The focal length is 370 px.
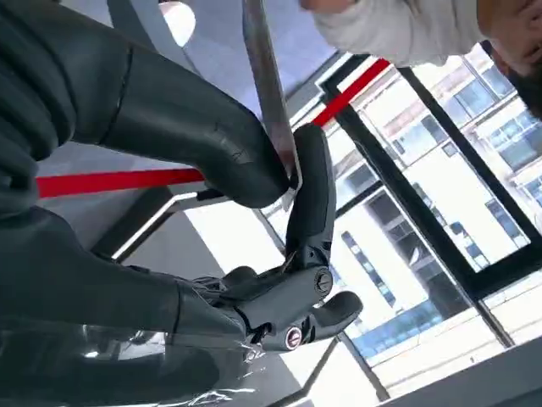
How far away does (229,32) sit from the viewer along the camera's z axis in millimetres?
2168

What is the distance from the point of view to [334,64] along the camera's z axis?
11.324 feet

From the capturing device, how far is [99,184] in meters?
0.94

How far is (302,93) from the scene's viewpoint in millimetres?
3583

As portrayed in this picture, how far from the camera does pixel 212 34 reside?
6.854ft

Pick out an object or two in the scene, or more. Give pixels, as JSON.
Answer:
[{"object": "card", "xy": [270, 93]}]

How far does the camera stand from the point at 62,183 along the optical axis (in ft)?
2.85
